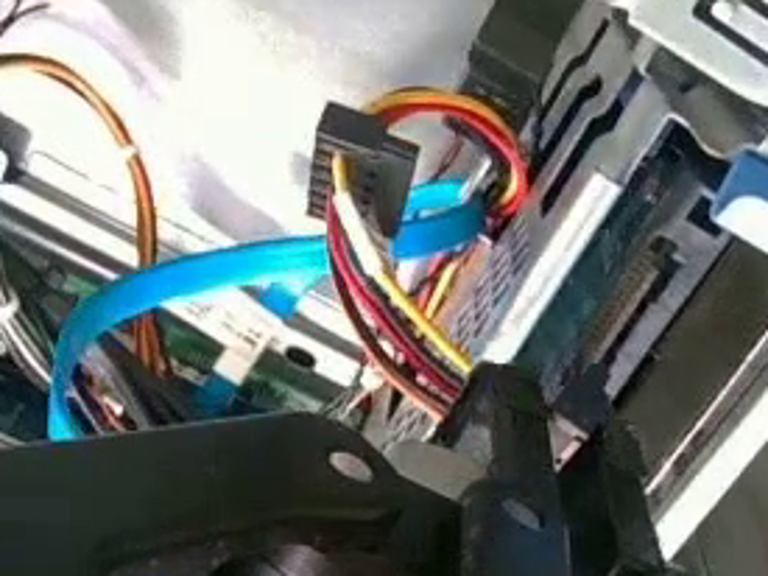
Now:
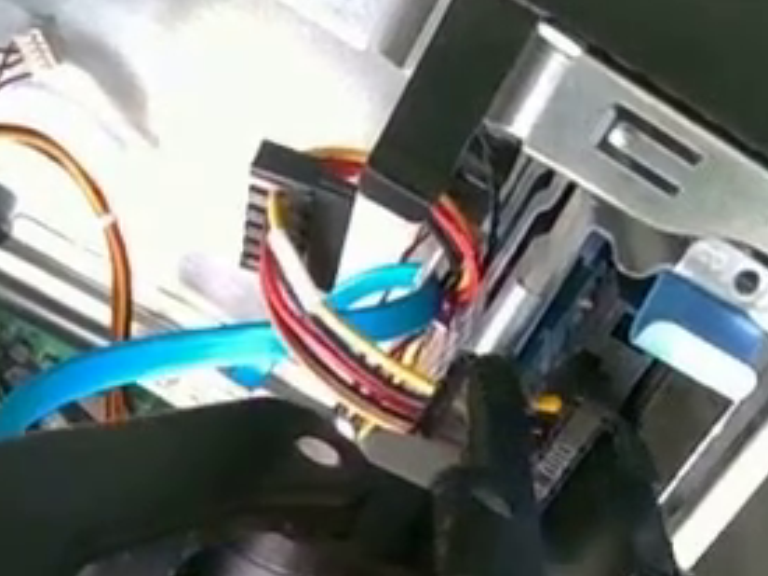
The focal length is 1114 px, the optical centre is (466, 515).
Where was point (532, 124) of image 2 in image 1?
out of view
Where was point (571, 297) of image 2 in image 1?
[647, 185]
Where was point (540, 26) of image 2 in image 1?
out of view
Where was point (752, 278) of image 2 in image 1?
out of view
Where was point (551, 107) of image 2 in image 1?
out of view
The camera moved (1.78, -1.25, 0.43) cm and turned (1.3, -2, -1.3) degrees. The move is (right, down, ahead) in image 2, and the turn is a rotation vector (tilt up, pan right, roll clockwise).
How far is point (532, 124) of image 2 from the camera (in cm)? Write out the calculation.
Same point in image 1: out of view, so can't triangulate
Depth by eye ≈ 12.0 cm
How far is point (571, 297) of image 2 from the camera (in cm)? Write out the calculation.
Same point in image 1: (647, 185)
Lens distortion: small
With the camera's turn undone = (647, 185) rotated by (-1.3, 2, 1.3) degrees = (693, 215)
Parallax in x = 693 - 571 = 122 px
Pixels from centre = 693 - 466 = 227 px
Depth = (focal length · move right - pixels from centre · move ahead) / parallax = (1114 · 1.78 - 227 · 0.43) / 122 = (1982.92 - 97.61) / 122 = 1885.31 / 122 = 15.5 cm
